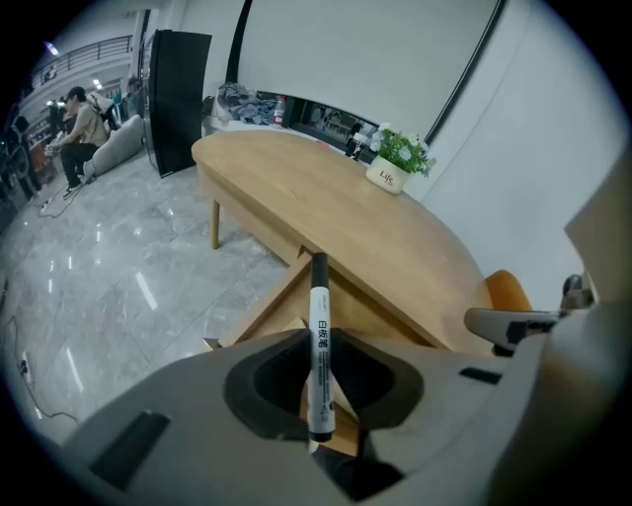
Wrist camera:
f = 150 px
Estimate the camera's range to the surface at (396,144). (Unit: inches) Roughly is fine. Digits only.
12
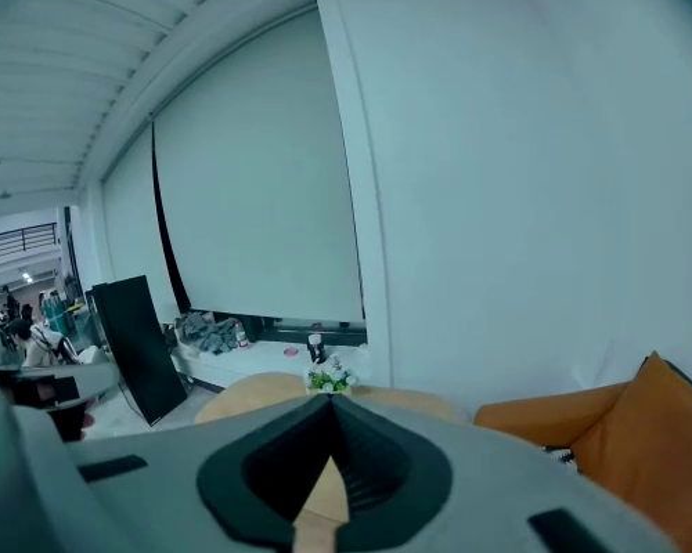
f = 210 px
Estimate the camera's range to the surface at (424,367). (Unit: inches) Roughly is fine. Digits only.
33
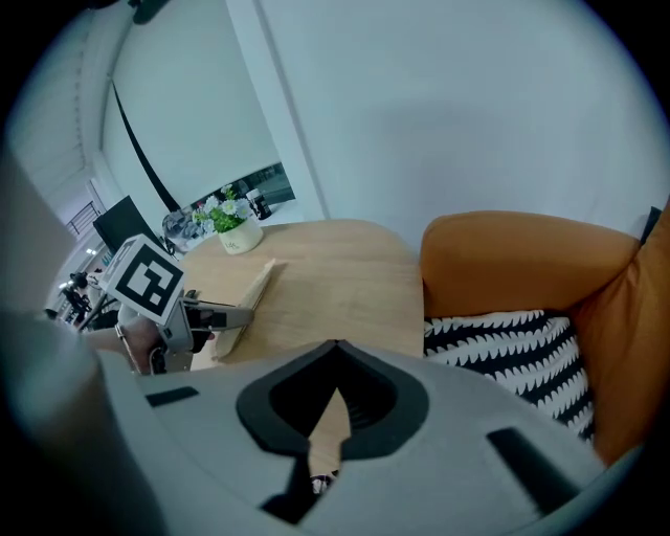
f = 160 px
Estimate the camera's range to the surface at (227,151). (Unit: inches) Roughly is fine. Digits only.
24
